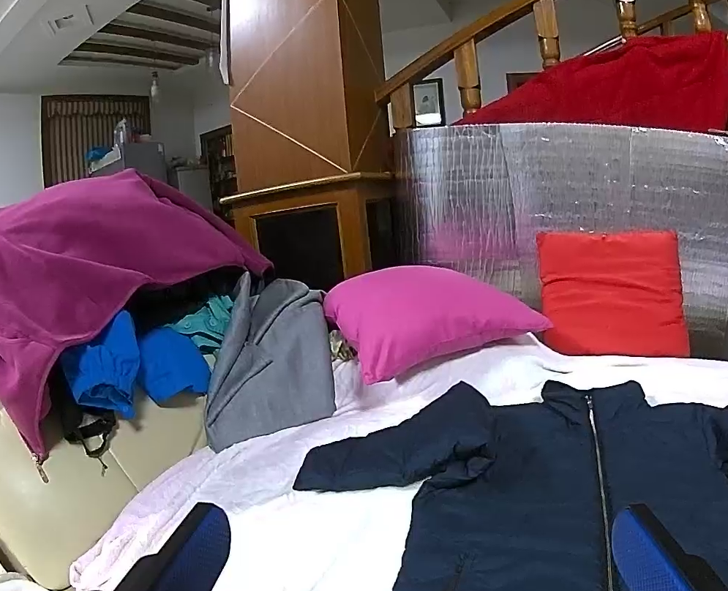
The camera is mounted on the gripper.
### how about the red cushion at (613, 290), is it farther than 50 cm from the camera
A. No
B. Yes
B.

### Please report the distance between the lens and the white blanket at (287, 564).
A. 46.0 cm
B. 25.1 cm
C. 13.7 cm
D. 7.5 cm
A.

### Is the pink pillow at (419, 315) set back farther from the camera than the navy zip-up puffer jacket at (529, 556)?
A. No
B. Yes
B.

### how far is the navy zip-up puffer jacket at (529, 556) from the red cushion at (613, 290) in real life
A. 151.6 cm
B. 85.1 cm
B.

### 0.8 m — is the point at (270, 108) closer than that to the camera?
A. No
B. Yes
A.

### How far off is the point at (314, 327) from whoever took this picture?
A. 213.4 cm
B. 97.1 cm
B.

